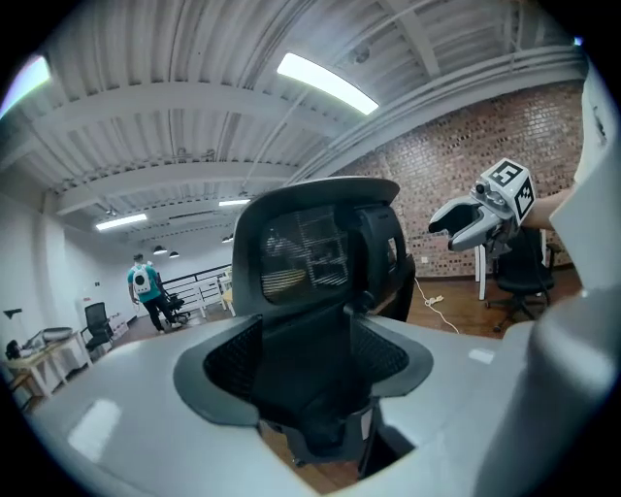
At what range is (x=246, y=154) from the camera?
8.292ft

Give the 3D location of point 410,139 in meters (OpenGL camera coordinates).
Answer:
(1.574, 1.695, -1.762)

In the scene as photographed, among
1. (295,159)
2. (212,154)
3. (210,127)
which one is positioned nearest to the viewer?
(210,127)

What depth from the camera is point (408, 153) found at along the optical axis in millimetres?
1876

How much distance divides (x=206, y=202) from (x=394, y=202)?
16.392 feet

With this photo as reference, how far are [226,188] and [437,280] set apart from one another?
5.249 meters

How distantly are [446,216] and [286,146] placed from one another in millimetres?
3214

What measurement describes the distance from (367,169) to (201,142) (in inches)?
115.45

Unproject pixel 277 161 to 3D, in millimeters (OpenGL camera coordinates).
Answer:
(-806, 1994, -3151)

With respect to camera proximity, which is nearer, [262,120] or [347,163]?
[262,120]

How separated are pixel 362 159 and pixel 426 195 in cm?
135.5

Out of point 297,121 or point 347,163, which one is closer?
point 297,121

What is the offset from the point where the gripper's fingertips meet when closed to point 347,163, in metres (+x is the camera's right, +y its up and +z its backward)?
(0.728, 1.742, -2.628)

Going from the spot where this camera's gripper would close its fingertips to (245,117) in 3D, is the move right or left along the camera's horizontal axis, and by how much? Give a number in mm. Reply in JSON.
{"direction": "left", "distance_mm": 978}

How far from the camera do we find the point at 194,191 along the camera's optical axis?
123.61 inches

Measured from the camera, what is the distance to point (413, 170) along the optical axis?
6.201 ft

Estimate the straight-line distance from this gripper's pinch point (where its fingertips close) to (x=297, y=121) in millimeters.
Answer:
2385

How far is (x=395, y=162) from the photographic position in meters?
2.071

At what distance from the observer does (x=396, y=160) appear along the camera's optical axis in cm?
205.0

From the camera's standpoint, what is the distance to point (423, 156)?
67.49 inches

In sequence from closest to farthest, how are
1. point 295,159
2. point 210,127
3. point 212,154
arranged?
point 210,127
point 212,154
point 295,159

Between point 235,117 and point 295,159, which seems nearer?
point 235,117

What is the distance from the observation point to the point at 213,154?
2.154 meters

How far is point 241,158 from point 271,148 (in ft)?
2.178

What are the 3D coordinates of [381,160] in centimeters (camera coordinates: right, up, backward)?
(123.2, 150.3, -223.4)

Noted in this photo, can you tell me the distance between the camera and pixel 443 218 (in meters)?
0.221
